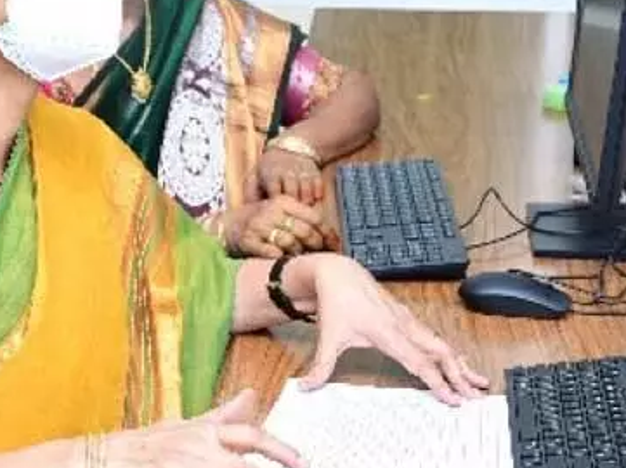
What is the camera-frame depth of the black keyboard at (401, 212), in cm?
239.6
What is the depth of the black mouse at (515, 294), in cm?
213.7
